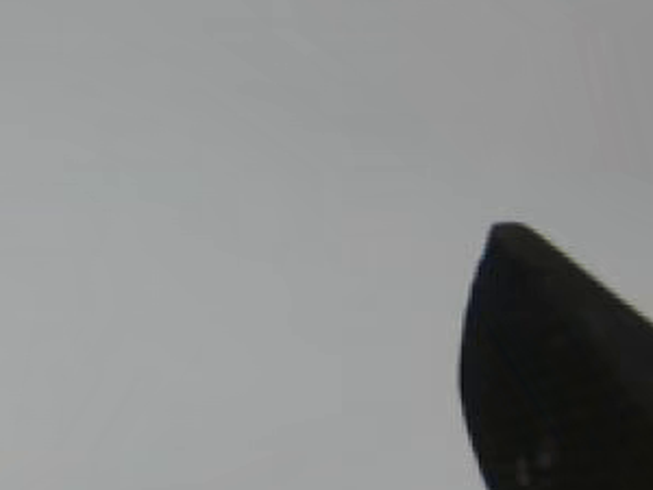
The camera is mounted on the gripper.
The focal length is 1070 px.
Q: What is the direct line distance between the spot at (334, 227) and the spot at (88, 403)? Give it in m. Reply in plain English.
A: As the crow flies, the spot at (334, 227) to the spot at (88, 403) is 0.102 metres.
Q: Not the pixel distance, the real one: how far is the spot at (9, 131) from the spot at (440, 297)? Give it in m. Reply in plain English.
A: As the crow flies, the spot at (9, 131) to the spot at (440, 297) is 0.158 metres.
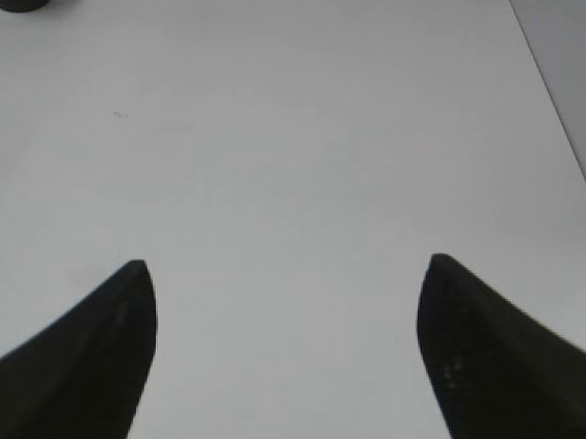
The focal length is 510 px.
Q: What is the direct line distance between the spot at (493, 138) and the spot at (527, 303)? Give it in m. Reply in plain English.
A: As the crow flies, the spot at (493, 138) to the spot at (527, 303) is 0.157 metres.
Q: Not the pixel distance, the real one: how far is the spot at (230, 194) from the spot at (69, 327)? Give it in m. Reply in plain English.
A: As the crow flies, the spot at (230, 194) to the spot at (69, 327) is 0.304 metres.
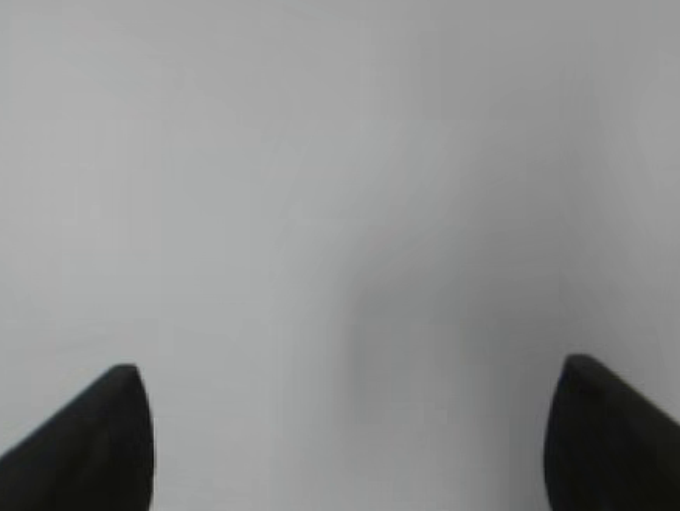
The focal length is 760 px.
Q: What is the direct line distance between the spot at (253, 458) and the spot at (44, 117)? Give it in m. Reply in plain English.
A: As the crow flies, the spot at (253, 458) to the spot at (44, 117) is 0.153 metres.
Q: Not the pixel distance, the real one: how far is the spot at (197, 370) from the spot at (232, 465)? Give it in m. Reply in plain English.
A: As the crow flies, the spot at (197, 370) to the spot at (232, 465) is 0.042 metres.
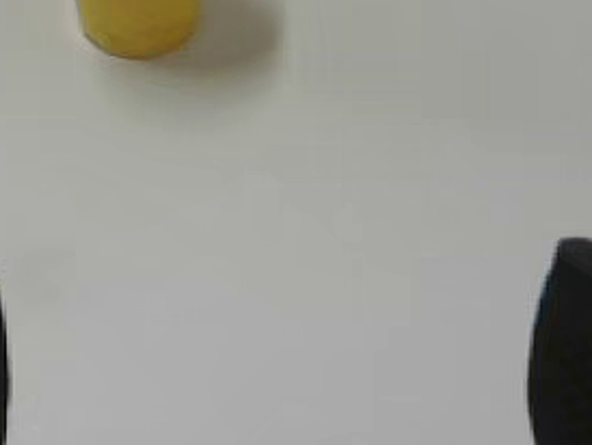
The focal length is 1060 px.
Q: What is the direct line distance between the spot at (271, 411) and the spot at (182, 89)? Give it in m. Reply in plain English.
A: As the crow flies, the spot at (271, 411) to the spot at (182, 89) is 0.127 metres.
Q: Not the pixel distance, the real one: how far is the spot at (273, 100) from the spot at (545, 76)? Give it in m. Reply in plain English.
A: As the crow flies, the spot at (273, 100) to the spot at (545, 76) is 0.104 metres.
